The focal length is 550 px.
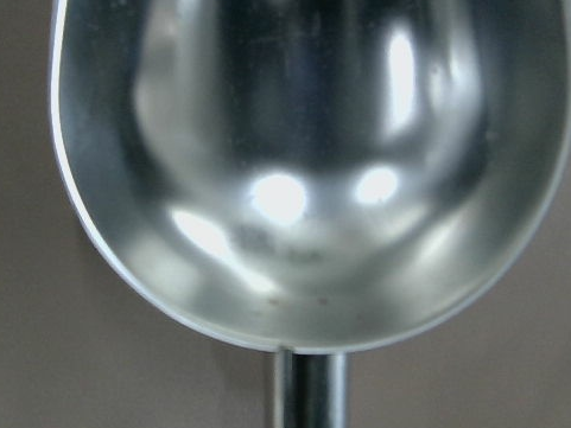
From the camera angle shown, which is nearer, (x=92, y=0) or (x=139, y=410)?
(x=92, y=0)

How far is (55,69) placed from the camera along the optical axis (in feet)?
0.391

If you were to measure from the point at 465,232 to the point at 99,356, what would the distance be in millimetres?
115

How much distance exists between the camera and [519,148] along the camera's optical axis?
136mm

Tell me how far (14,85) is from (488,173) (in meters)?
0.122

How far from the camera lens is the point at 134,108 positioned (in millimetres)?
124

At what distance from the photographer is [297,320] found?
4.56 inches

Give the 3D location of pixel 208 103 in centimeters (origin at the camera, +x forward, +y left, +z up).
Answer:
(12.5, 1.8, 2.5)

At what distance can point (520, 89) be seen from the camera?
0.447 feet

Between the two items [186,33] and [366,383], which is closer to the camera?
[186,33]

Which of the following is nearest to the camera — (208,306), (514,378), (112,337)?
(208,306)

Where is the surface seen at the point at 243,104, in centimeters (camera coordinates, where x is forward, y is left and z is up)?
(12.5, 1.0, 2.5)

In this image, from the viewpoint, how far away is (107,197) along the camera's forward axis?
122 millimetres

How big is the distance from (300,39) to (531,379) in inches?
5.56

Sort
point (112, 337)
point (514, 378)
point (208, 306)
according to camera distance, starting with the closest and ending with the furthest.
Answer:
point (208, 306), point (112, 337), point (514, 378)

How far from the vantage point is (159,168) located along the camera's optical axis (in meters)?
0.125

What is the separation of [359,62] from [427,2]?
0.021m

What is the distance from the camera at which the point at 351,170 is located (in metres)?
0.129

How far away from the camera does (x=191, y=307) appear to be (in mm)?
115

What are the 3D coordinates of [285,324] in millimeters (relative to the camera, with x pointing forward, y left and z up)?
(115, 0, -23)

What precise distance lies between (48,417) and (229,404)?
5.9 cm

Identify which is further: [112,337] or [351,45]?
[112,337]

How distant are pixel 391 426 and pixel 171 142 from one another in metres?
0.127
